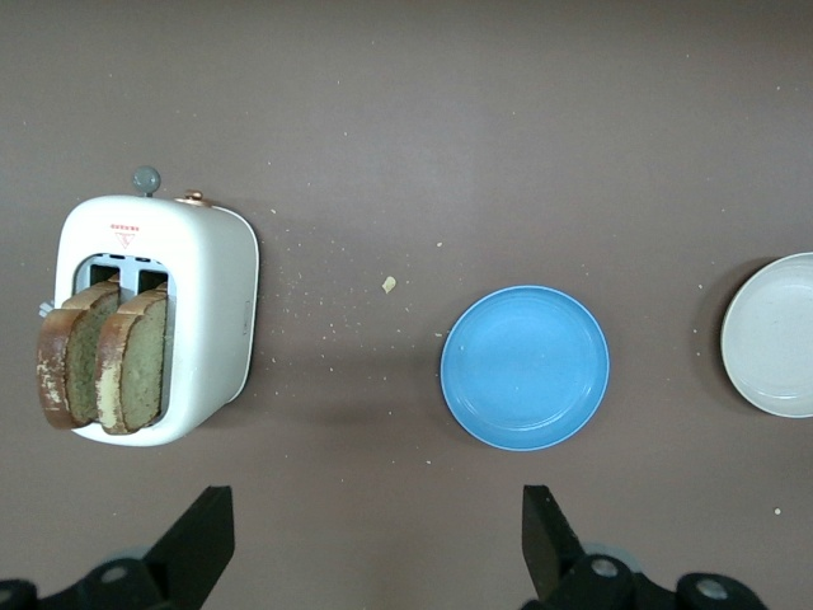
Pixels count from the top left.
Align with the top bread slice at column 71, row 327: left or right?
Left.
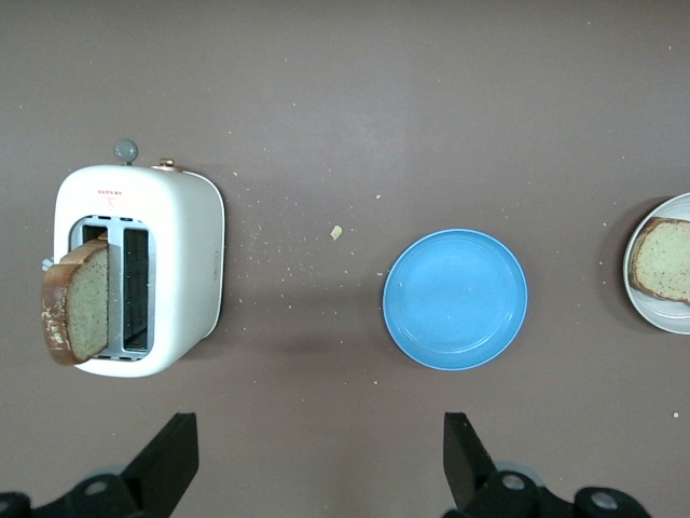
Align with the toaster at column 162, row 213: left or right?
Left.
